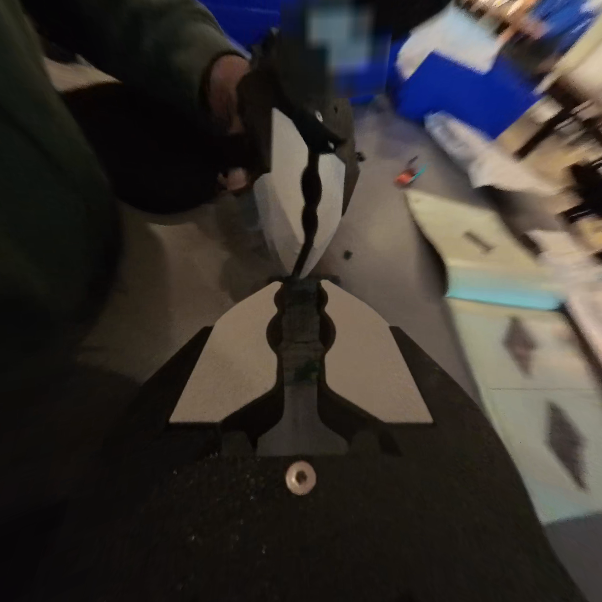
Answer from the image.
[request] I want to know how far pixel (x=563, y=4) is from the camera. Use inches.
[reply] 98.2 inches
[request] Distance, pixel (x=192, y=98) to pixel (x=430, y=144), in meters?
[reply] 0.460 meters
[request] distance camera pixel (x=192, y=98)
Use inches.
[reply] 8.7 inches
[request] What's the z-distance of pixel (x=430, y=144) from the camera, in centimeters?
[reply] 49.3 centimeters
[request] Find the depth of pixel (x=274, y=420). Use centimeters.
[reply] 7.5 centimeters
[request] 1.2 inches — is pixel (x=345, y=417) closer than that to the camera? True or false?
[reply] false
